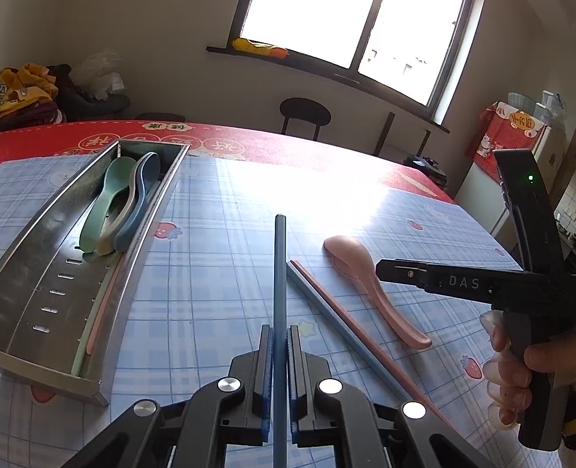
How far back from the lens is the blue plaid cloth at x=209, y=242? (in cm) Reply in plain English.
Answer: The blue plaid cloth at x=209, y=242 appears at a camera distance of 22.8 centimeters.
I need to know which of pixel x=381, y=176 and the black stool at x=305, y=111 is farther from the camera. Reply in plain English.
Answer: Of pixel x=381, y=176 and the black stool at x=305, y=111, the one sitting further away is the black stool at x=305, y=111.
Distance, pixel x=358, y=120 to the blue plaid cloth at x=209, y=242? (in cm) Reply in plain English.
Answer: Pixel x=358, y=120 and the blue plaid cloth at x=209, y=242 sit about 140.6 centimeters from each other.
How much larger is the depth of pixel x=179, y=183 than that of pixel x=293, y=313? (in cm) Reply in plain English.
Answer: Along the optical axis, pixel x=179, y=183 is offset behind pixel x=293, y=313 by 10.7 centimeters.
